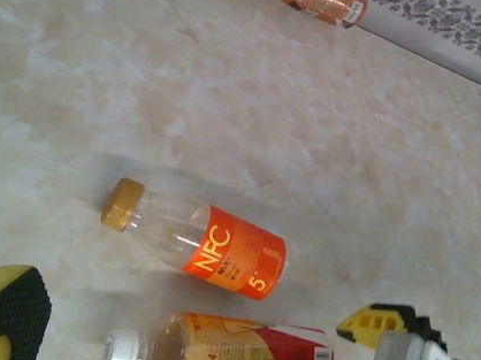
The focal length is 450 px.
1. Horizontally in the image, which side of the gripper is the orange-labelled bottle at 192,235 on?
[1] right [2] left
2
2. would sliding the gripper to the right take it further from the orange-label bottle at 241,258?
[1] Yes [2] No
1
